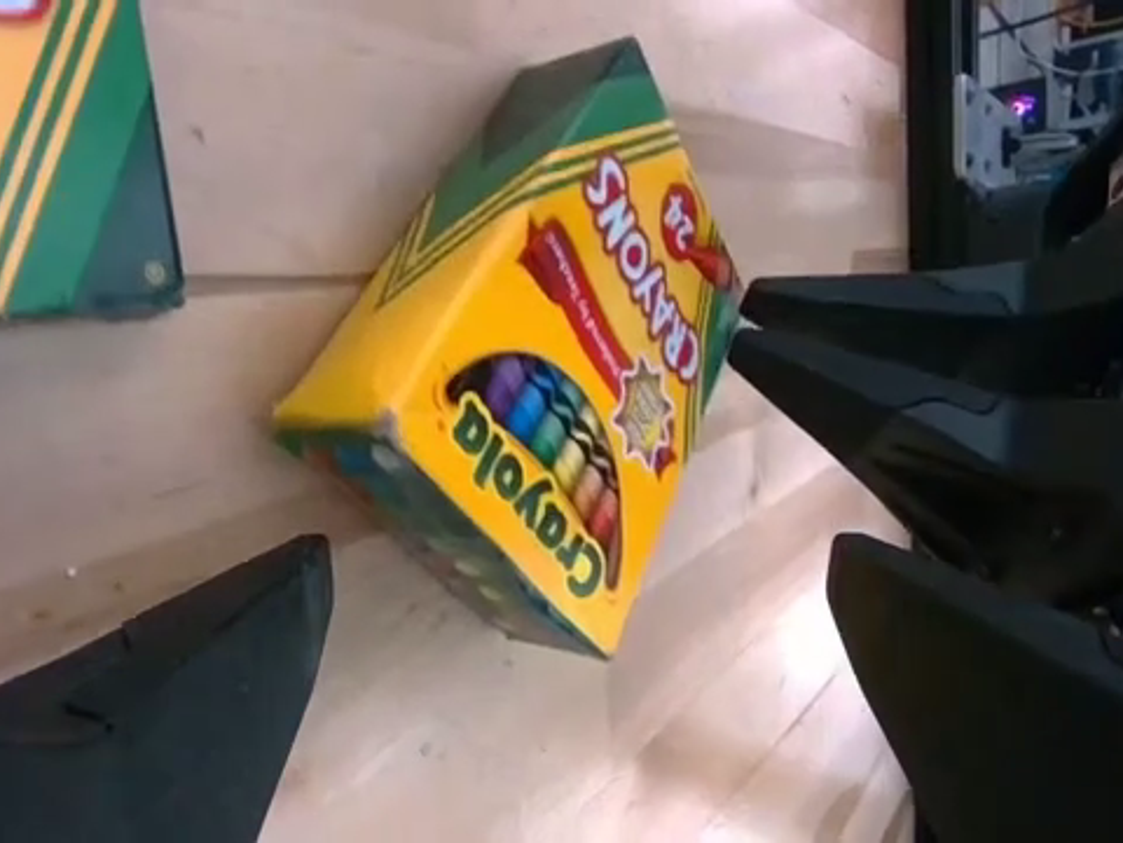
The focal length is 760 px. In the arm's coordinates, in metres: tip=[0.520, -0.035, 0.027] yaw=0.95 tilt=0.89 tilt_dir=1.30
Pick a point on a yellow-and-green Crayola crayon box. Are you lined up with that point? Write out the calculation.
Yellow-and-green Crayola crayon box: at (497, 401)
Going straight down, the gripper lands at: (503, 544)
Gap right in the image: about -0.001 m
Gap up in the image: about 0.022 m
Image right, in the arm's axes = (cos(yaw), sin(yaw)) = (cos(0.95), sin(0.95)) = (0.582, 0.813)
Image up, in the arm's axes = (-sin(yaw), cos(yaw)) = (-0.813, 0.582)
Move = gap right * image right + gap up * image up = -0.001 * (0.582, 0.813) + 0.022 * (-0.813, 0.582) = (-0.018, 0.012) m
Target = tip + move = (0.520, -0.035) + (-0.018, 0.012) = (0.502, -0.023) m
Distance to move = sqrt((-0.018)^2 + 0.012^2) = 0.022 m
Lined up (within 0.02 m)? 0.022 >= 0.02, so no
